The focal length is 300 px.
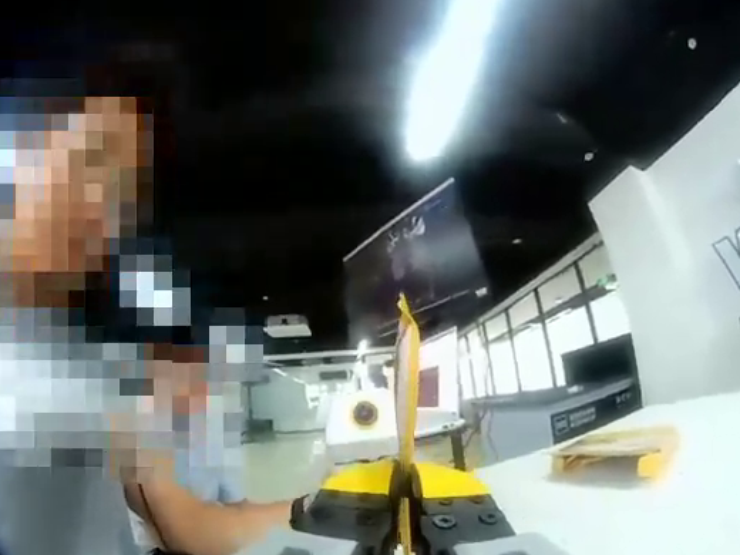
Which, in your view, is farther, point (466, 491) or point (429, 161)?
point (429, 161)

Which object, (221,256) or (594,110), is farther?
(221,256)

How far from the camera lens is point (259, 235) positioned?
298.8 cm

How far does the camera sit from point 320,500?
7.0 centimetres

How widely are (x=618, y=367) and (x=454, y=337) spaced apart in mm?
3002

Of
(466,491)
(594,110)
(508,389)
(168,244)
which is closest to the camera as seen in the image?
(466,491)

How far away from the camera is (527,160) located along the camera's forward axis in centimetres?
227.2

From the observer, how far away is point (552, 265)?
3.82 m

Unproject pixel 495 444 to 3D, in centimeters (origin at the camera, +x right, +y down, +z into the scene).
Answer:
(118.5, 158.0, 236.4)

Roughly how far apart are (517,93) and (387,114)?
0.97 meters

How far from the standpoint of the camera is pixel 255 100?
1.76 meters

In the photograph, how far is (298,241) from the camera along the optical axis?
3146mm

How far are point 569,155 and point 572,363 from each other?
8.727ft

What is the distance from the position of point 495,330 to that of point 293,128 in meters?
4.83

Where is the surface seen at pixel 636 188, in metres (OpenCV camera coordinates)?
(2.294, -0.926, 1.806)

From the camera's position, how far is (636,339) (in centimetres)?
183.5

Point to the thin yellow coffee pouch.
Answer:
[409, 379]

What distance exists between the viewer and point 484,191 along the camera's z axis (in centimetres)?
263.5
